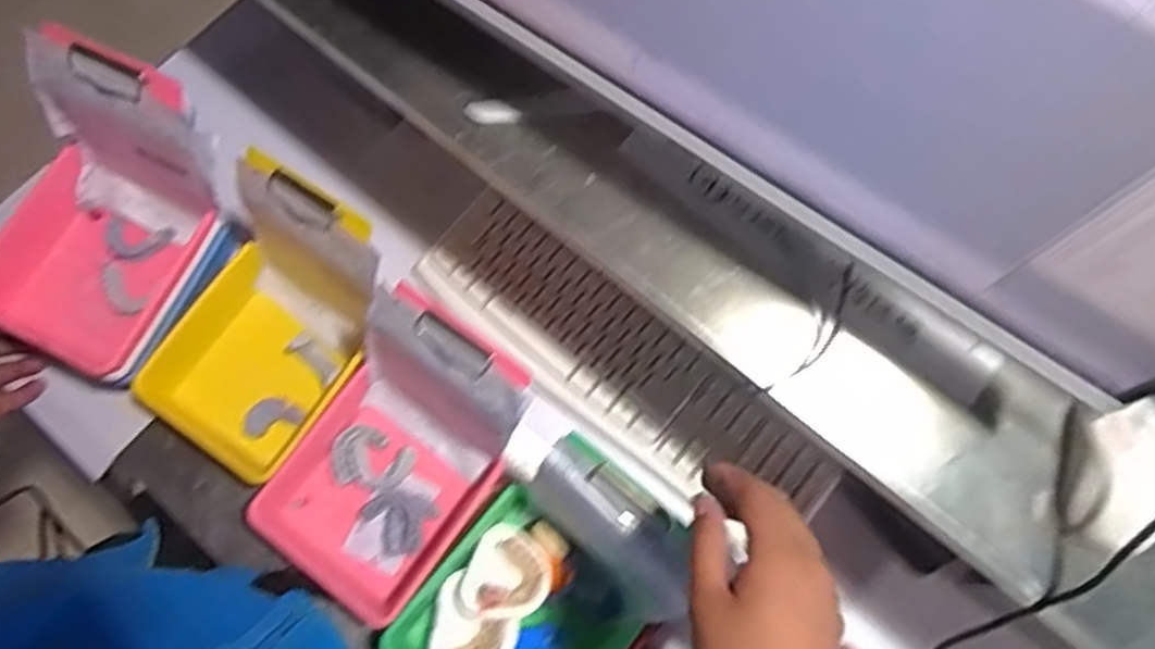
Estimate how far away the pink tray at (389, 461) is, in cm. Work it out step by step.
Opposite edges: (481, 338), (314, 583)
True span ≈ 24.1 cm
Apparent span = √((481 − 314)² + (583 − 338)²) = 297 px
Focal length ≈ 810 px
Depth = focal length × true span / apparent span = 810 × 24.1 / 297 = 65.7 cm
